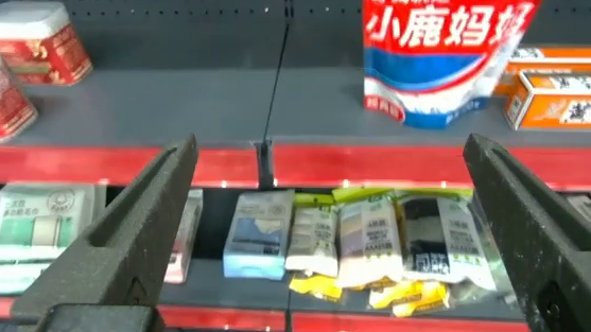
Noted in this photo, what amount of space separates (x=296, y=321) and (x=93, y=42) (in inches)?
22.26

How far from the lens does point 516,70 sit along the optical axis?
337mm

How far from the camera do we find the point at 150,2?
0.543 metres

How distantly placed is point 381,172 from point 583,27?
422 mm

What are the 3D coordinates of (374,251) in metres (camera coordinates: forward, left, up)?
(0.624, -0.137, -0.153)

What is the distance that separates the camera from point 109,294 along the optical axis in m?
0.071

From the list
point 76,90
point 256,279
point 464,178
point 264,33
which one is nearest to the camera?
point 464,178

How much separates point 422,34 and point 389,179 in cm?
13.2

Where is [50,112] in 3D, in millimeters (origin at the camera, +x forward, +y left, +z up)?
(398, 278, 60)

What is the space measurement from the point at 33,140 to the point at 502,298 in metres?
0.724

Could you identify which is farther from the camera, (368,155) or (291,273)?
(291,273)

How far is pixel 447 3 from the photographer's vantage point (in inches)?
10.93

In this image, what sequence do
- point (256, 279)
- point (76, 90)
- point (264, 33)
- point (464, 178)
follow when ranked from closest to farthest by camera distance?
point (464, 178) < point (76, 90) < point (264, 33) < point (256, 279)

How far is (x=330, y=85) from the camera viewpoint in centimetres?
40.7

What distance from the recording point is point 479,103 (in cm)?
34.9

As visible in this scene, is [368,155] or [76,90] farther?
[76,90]

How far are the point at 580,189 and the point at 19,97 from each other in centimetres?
56.4

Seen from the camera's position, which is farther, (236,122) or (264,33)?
(264,33)

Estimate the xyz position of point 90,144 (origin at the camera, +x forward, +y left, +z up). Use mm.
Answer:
(357, 209, 22)

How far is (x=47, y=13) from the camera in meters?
0.395

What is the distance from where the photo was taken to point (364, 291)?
644 millimetres

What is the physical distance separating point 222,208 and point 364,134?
0.515 meters

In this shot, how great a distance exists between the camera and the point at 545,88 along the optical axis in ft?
1.000
